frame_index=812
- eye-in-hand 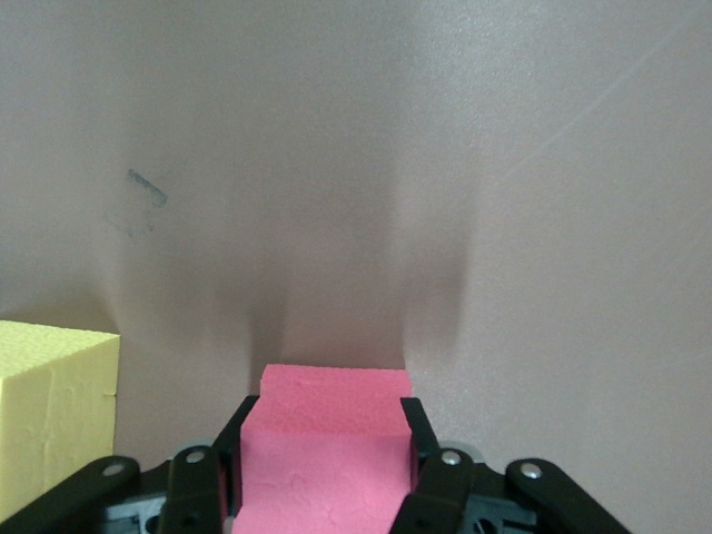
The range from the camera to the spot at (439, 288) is 7 in.
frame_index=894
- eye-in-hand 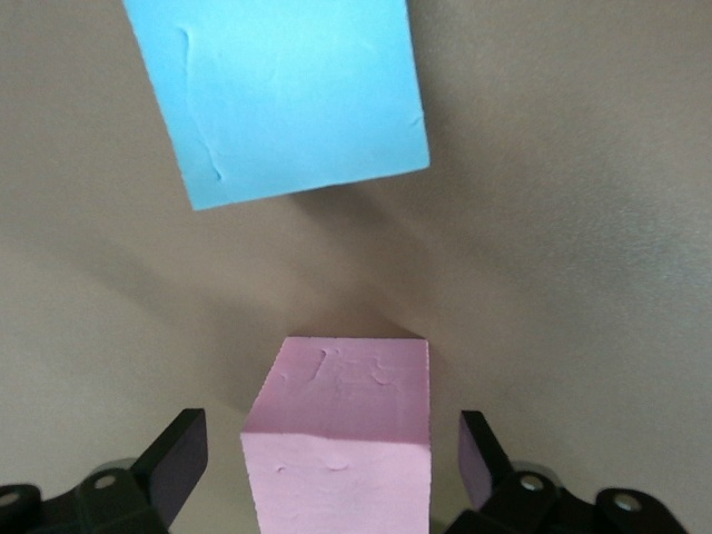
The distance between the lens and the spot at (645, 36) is 5 in.
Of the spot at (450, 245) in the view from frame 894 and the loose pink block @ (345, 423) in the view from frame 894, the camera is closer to the loose pink block @ (345, 423) in the view from frame 894.
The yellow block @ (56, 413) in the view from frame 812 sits 6 in from the camera.
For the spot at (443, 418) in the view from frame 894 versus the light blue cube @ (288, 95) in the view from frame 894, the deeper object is the spot at (443, 418) in the view from frame 894.
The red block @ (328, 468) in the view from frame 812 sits 5 in from the camera.
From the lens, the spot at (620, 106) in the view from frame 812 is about 7 in away.
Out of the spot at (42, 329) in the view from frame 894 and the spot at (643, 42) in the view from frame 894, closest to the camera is the spot at (643, 42) in the view from frame 894.
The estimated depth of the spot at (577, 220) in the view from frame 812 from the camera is 7 in.
